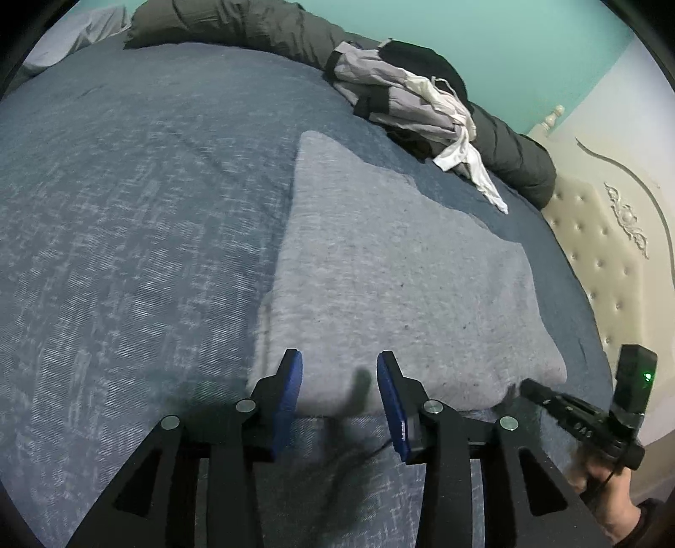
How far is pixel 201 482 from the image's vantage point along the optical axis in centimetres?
9.4

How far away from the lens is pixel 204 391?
131mm

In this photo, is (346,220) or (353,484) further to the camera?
(346,220)

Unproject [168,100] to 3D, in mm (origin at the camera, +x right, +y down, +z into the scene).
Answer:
(-226, -252, 227)

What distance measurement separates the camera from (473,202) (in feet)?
1.697

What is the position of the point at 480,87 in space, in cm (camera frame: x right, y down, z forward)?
(65.3, -91.3, 78.7)

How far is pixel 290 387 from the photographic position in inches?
3.65

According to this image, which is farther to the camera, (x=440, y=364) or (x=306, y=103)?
(x=306, y=103)

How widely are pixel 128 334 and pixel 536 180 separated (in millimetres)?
1279

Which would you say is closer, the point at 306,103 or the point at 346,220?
the point at 346,220

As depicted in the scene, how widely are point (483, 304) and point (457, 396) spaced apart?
139mm

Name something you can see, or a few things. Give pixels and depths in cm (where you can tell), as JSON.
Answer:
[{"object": "blue bedspread", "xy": [126, 210], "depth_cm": 14.6}, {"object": "cream tufted headboard", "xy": [598, 252]}, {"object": "grey knitted garment", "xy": [379, 274], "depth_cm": 21.7}, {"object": "dark rolled duvet", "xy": [252, 30]}]

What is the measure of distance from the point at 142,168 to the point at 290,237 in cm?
15.7

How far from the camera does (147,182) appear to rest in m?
0.166

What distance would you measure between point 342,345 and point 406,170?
14.57 inches

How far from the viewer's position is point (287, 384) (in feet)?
0.297

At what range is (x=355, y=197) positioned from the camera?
26.0 cm

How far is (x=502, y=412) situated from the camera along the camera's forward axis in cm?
22.1
